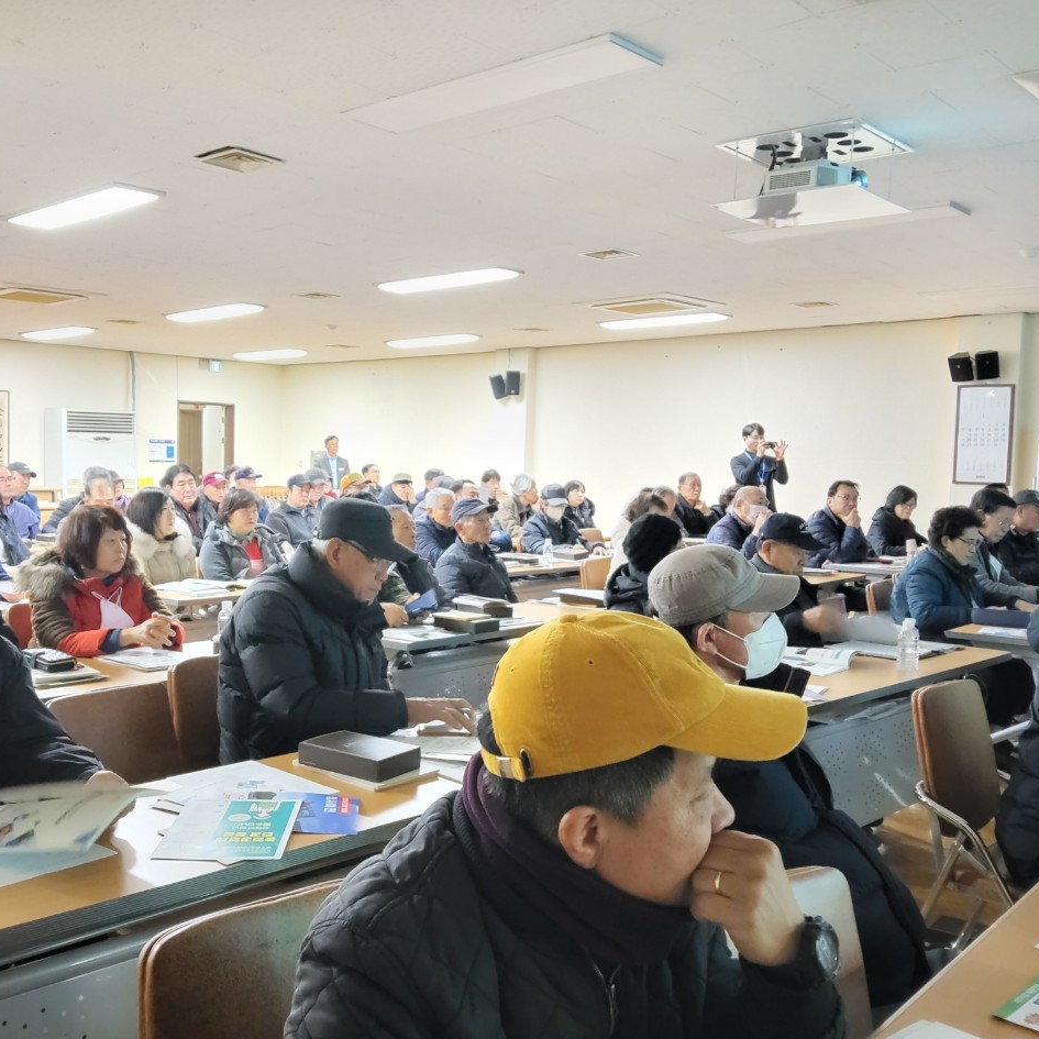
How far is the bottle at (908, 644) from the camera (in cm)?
342.2
